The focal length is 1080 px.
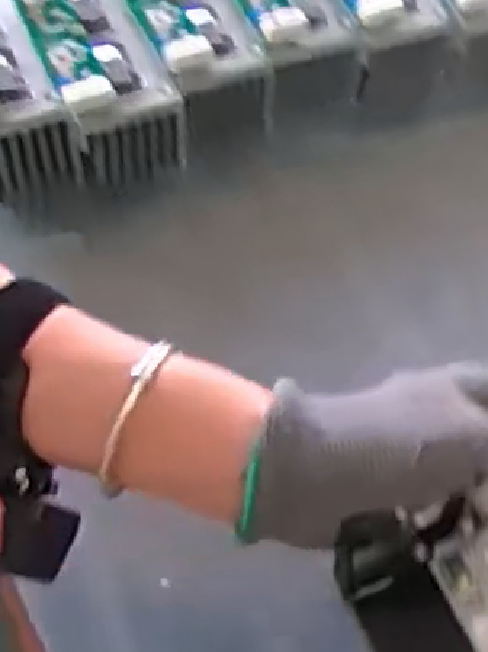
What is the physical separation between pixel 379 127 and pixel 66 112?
0.18m

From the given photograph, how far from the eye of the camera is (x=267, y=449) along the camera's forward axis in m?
0.36

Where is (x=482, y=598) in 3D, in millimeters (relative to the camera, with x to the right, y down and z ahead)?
(89, 101, 398)

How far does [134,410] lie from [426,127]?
31.4cm

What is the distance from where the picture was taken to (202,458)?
374mm

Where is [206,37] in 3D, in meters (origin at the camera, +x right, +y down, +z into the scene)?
(-0.019, -0.153, 0.574)

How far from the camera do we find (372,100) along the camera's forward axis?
614 millimetres

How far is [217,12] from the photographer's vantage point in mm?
593

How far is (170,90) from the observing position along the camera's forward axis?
562 millimetres

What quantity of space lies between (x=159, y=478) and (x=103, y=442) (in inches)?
0.93

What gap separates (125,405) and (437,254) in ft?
0.84

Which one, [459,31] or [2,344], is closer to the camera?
[2,344]

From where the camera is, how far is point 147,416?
0.38 meters

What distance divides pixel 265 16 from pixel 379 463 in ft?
1.00

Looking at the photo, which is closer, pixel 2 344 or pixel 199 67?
pixel 2 344

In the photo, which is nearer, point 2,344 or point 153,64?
point 2,344

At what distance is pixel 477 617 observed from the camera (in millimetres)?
393

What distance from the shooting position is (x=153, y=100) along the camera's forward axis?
563mm

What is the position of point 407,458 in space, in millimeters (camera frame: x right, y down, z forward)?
(53, 43, 351)

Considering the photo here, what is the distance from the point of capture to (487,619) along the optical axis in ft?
1.28

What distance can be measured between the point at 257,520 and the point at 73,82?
0.889ft
